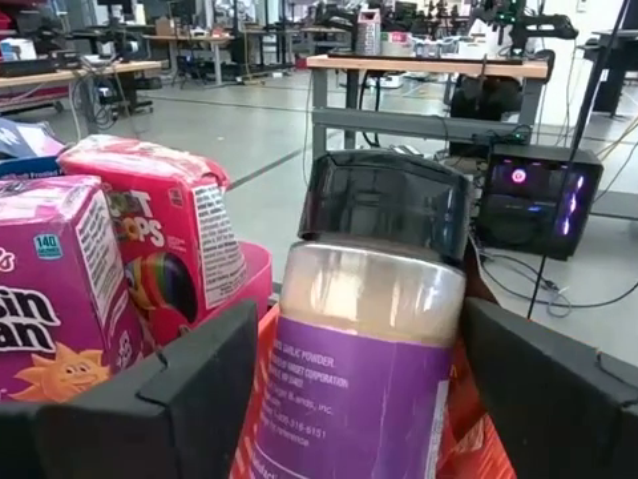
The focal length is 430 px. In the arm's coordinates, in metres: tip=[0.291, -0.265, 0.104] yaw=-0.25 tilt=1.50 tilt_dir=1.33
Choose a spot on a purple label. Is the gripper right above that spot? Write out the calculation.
Purple label: pixel (328, 401)
Going straight down, the gripper lands at: (358, 314)
Offset right in the image ≈ -0.009 m
Offset up in the image ≈ -0.022 m
Image right, in the arm's axes = (cos(yaw), sin(yaw)) = (cos(-0.25), sin(-0.25)) = (0.969, -0.247)
Image up, in the arm's axes = (-sin(yaw), cos(yaw)) = (0.247, 0.969)
Move = offset right × image right + offset up × image up = -0.009 × (0.969, -0.247) + (-0.022) × (0.247, 0.969) = (-0.014, -0.019) m
Target = tip + move = (0.291, -0.265) + (-0.014, -0.019) = (0.277, -0.284) m
Distance to move = √((-0.014)² + (-0.019)²) = 0.024 m
Lined up (within 0.02 m)? 0.024 ≥ 0.02, so no
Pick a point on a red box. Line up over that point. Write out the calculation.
Red box: pixel (157, 240)
Going straight down, the gripper lands at: (358, 314)
Offset right in the image ≈ -0.079 m
Offset up in the image ≈ 0.074 m
Image right, in the arm's axes = (cos(yaw), sin(yaw)) = (cos(-0.25), sin(-0.25)) = (0.969, -0.247)
Image up, in the arm's axes = (-sin(yaw), cos(yaw)) = (0.247, 0.969)
Move = offset right × image right + offset up × image up = -0.079 × (0.969, -0.247) + 0.074 × (0.247, 0.969) = (-0.058, 0.091) m
Target = tip + move = (0.291, -0.265) + (-0.058, 0.091) = (0.233, -0.174) m
Distance to move = √((-0.058)² + 0.091²) = 0.108 m
Lined up to begin with (within 0.02 m)? 0.108 ≥ 0.02, so no
